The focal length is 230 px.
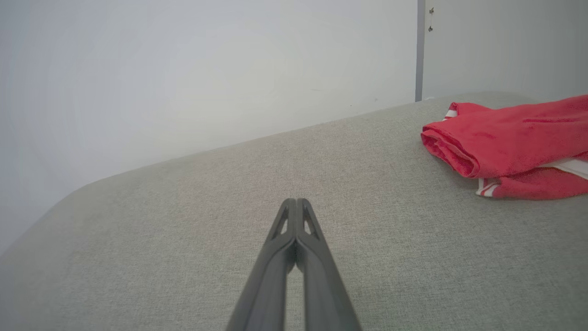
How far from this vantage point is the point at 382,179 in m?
0.270

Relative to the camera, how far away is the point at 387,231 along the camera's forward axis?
0.218 meters

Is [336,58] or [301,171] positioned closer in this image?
[301,171]

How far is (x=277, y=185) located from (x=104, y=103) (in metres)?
0.652

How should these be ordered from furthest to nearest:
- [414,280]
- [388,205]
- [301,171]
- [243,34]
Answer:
[243,34] > [301,171] > [388,205] > [414,280]

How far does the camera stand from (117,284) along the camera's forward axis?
261 millimetres

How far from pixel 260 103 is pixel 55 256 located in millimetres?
516

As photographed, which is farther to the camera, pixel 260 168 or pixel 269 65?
pixel 269 65

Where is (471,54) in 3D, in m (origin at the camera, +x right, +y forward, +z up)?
(0.470, 0.574, 0.295)

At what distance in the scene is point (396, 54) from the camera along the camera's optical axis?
0.539 m

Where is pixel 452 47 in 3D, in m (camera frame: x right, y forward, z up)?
(0.412, 0.566, 0.309)

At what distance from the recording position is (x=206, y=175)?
15.53 inches

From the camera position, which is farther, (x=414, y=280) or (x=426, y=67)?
(x=426, y=67)

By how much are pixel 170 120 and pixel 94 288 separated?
1.645 feet

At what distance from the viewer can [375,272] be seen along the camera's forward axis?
0.637ft

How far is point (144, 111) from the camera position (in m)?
0.646

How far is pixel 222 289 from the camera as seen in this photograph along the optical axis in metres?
0.222

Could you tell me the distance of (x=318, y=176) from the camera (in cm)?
30.3

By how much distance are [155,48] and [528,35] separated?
954mm

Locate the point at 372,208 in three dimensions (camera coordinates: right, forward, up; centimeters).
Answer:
(8.6, 24.2, -4.6)

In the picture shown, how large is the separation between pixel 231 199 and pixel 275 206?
7.3 cm

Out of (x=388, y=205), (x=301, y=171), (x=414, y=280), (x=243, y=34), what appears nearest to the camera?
(x=414, y=280)

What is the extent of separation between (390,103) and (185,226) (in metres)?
0.570
